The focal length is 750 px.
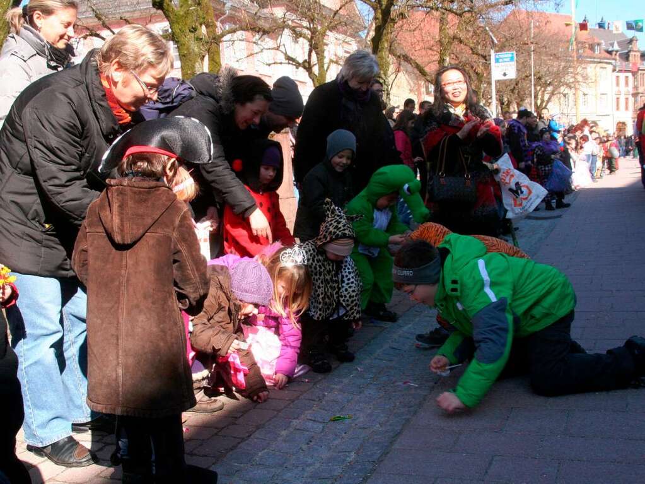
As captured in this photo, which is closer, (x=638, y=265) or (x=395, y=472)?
(x=395, y=472)

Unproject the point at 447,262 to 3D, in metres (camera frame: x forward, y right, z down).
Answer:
(4.06, 0.68, 0.11)

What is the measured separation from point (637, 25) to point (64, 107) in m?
87.2

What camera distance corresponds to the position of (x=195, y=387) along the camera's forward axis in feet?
15.0

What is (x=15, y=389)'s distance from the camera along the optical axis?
272cm

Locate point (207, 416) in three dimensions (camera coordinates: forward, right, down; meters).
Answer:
(4.25, -0.66, 1.00)

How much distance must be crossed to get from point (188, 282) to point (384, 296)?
10.4 ft

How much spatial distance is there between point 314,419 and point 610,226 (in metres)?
8.31

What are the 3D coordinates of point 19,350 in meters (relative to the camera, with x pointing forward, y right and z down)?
(3.57, -1.45, 0.52)

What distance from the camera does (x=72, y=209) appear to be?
326cm

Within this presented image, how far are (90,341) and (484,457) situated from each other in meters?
1.86

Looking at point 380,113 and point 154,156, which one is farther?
point 380,113

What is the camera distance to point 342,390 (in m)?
4.59

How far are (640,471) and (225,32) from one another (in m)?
19.8

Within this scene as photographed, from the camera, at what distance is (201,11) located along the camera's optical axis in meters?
12.0

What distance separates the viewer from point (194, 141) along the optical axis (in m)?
3.10

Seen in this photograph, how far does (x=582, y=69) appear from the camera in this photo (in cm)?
6588

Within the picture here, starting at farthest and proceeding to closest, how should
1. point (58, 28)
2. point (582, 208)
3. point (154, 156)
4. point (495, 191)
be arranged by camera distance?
point (582, 208) → point (495, 191) → point (58, 28) → point (154, 156)

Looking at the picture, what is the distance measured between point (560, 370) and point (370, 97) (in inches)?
114

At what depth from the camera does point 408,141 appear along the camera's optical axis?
9.73 meters

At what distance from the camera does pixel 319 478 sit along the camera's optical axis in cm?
346

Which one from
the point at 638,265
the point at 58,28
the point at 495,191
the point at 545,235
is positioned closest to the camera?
the point at 58,28

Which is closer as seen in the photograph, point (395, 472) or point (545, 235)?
point (395, 472)
